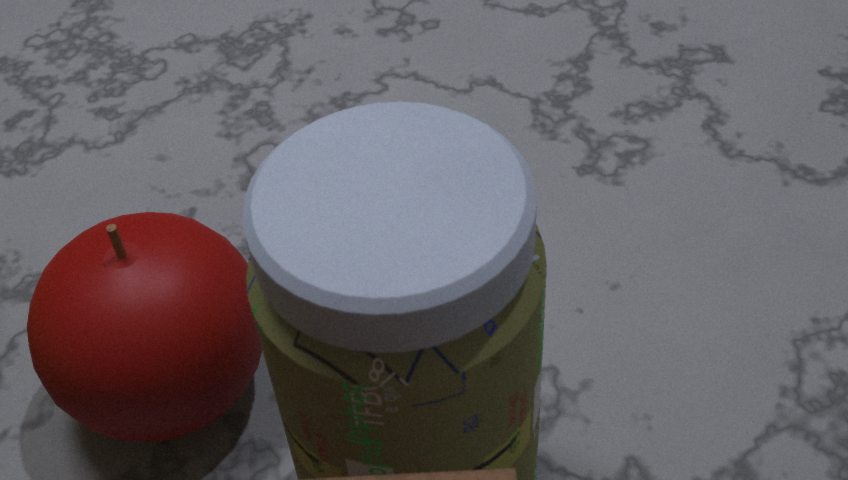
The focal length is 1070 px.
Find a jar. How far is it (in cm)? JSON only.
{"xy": [399, 293], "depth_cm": 18.2}
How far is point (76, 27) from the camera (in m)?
0.43
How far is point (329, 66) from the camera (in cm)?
40.6
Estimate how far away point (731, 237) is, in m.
0.34
